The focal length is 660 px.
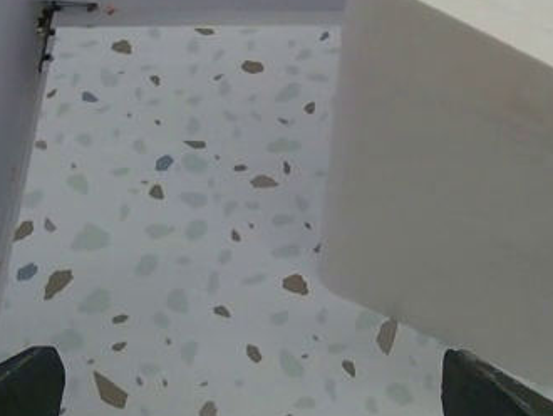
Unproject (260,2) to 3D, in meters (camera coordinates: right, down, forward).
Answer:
(-0.014, -0.188, 0.616)

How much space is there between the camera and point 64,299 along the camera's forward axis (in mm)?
465

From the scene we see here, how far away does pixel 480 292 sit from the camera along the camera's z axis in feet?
1.197

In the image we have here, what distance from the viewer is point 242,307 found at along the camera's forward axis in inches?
18.10

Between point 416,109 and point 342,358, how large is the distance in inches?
8.81

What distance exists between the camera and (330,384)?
1.416ft

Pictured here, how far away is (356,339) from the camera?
44.7 cm

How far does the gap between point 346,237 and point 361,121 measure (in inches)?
4.36

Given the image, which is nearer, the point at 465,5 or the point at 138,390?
the point at 465,5

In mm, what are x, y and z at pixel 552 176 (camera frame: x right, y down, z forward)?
(111, -12, 261)

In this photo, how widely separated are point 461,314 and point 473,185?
13.4 centimetres

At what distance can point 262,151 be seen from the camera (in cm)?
52.4

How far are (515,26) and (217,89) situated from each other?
14.10 inches

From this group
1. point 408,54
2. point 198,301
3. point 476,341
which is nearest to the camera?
point 408,54

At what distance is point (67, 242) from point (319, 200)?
0.191m

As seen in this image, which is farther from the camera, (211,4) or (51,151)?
(211,4)

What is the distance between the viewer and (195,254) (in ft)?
1.578

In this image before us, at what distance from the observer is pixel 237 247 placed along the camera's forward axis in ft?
1.586

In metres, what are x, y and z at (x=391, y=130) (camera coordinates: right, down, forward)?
(0.050, -0.034, 0.287)

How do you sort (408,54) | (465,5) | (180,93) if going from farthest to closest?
(180,93)
(408,54)
(465,5)

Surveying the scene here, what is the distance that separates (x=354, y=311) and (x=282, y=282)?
5.5cm

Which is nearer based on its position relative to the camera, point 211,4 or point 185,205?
point 185,205

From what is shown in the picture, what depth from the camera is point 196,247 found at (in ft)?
1.588
